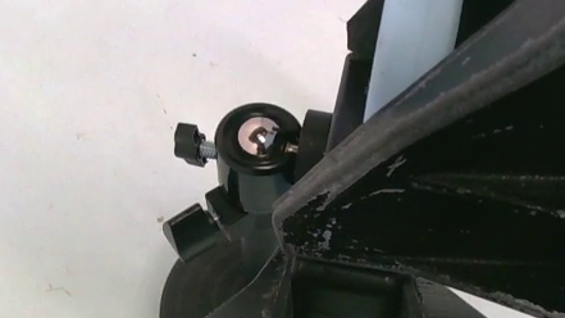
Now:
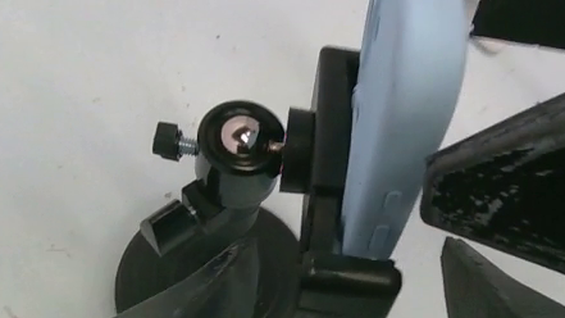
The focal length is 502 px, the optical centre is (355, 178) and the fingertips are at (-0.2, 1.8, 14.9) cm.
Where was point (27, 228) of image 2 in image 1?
[25, 272]
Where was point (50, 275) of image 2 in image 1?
[52, 315]
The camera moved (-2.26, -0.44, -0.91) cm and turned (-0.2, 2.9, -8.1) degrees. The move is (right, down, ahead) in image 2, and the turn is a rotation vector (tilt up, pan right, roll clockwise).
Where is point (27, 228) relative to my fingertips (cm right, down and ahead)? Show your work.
In image 1: (25, 272)
Lens distortion: small
Corrected for the turn = (25, 272) rotated by (0.2, -2.9, 8.1) degrees = (-23, 223)
Parallax in x = -23 - 27 = -50 px
Pixels from centre = -23 - 355 = -378 px
Depth = (focal length * move right - pixels from centre * move ahead) / parallax = (502 * (-2.26) - (-378) * (-0.91)) / (-50) = (-1134.52 - 343.98) / (-50) = -1478.5 / (-50) = 29.6 cm
Right of the camera ≈ -19.5 cm
Down from the camera ≈ 3.0 cm
Offset = (right, down, depth) - fingertips = (-19.5, 3.0, 29.6) - (-0.2, 1.8, 14.9) = (-19.3, 1.2, 14.7) cm
Between the fingers? no
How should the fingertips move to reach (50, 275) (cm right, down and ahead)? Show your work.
In image 1: (52, 315)
Lens distortion: small
Corrected for the turn = (52, 315) rotated by (0.2, -2.9, 8.1) degrees = (0, 270)
Parallax in x = 0 - 50 = -50 px
Pixels from centre = 0 - 355 = -355 px
Depth = (focal length * move right - pixels from centre * move ahead) / parallax = (502 * (-2.26) - (-355) * (-0.91)) / (-50) = (-1134.52 - 323.05) / (-50) = -1457.57 / (-50) = 29.2 cm
Right of the camera ≈ -17.9 cm
Down from the camera ≈ 5.6 cm
Offset = (right, down, depth) - fingertips = (-17.9, 5.6, 29.2) - (-0.2, 1.8, 14.9) = (-17.7, 3.8, 14.3) cm
Between the fingers? no
